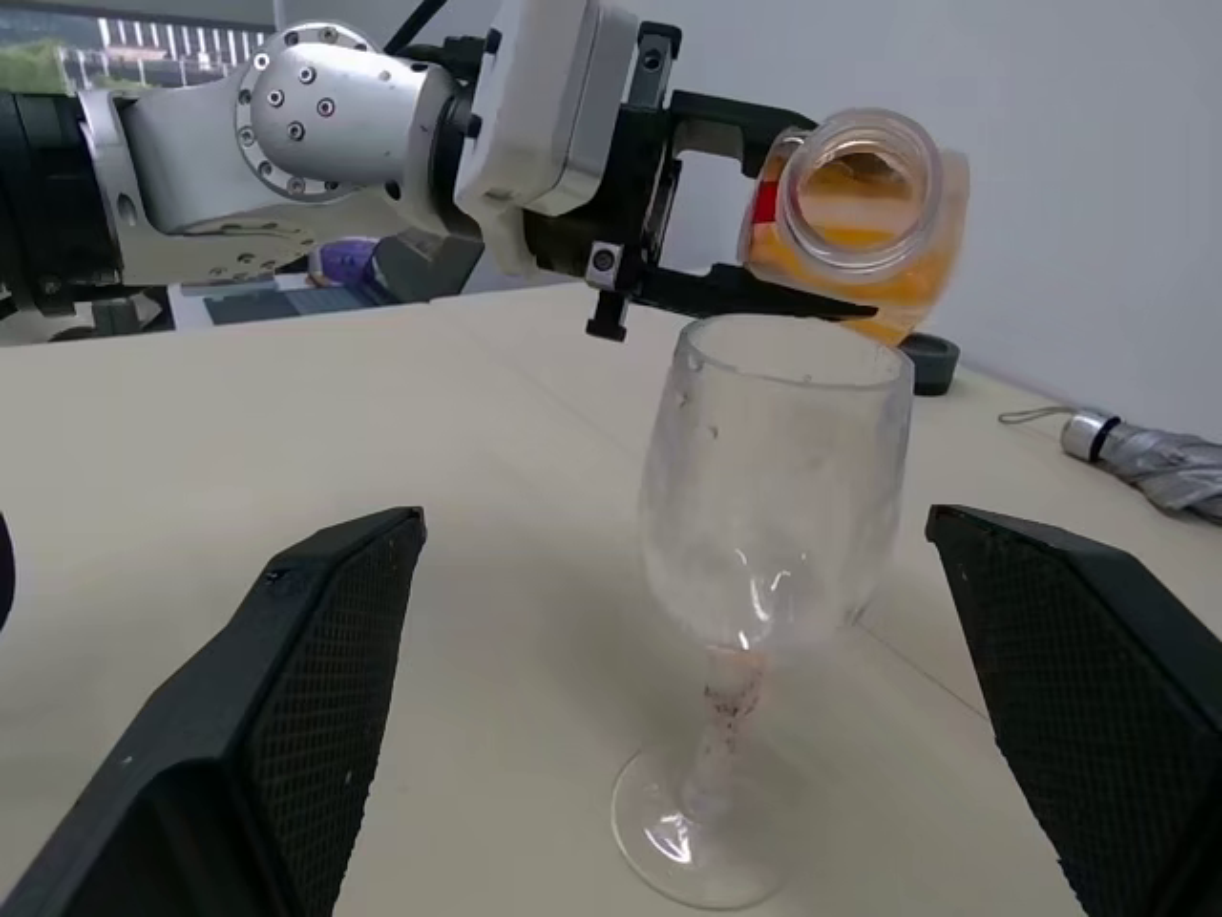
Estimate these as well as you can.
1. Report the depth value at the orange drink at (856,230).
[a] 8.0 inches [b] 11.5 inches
a
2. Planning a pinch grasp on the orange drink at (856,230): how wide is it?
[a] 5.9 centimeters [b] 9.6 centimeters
a
